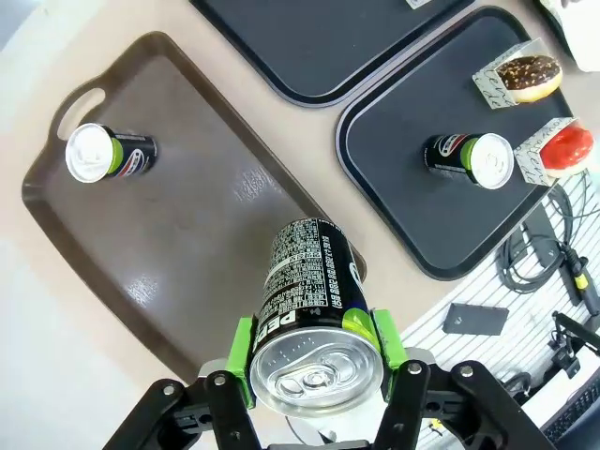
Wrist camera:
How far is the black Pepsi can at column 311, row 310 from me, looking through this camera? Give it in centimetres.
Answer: 12.3
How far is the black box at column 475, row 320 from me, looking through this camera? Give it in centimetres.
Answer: 60.4
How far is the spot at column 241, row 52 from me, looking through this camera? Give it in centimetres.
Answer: 34.2
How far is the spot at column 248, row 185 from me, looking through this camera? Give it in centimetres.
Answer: 38.1
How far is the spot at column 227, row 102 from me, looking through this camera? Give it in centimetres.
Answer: 35.4
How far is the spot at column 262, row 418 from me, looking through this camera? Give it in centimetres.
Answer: 47.7
